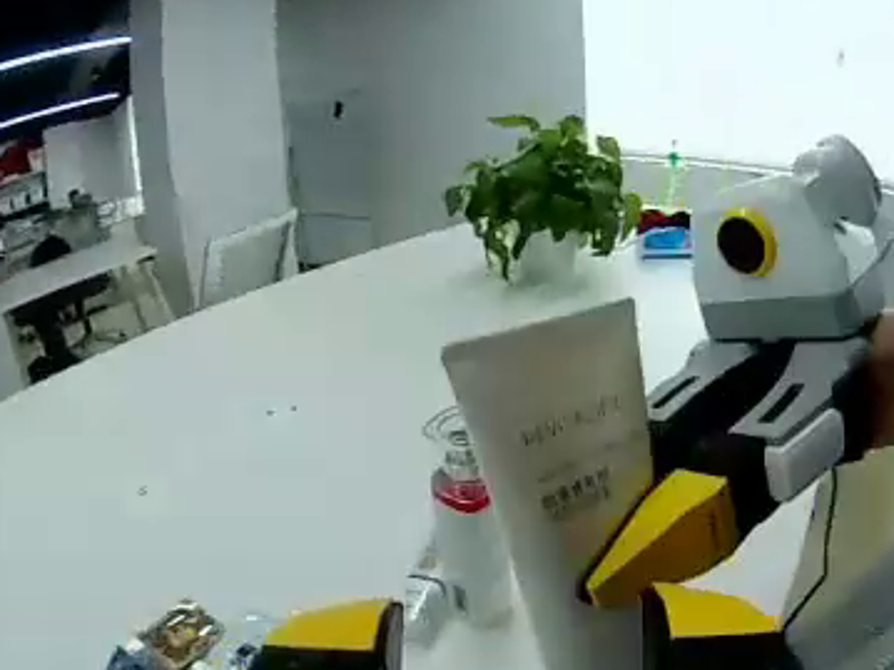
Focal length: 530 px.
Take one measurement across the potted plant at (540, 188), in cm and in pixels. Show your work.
True size: about 36.4 cm
Edges: (450, 209), (622, 170)
Size in pixels = sqrt((622 - 450)^2 + (209 - 170)^2) = 176 px
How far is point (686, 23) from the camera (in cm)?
196.7
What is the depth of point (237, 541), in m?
0.429
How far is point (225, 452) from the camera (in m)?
0.560
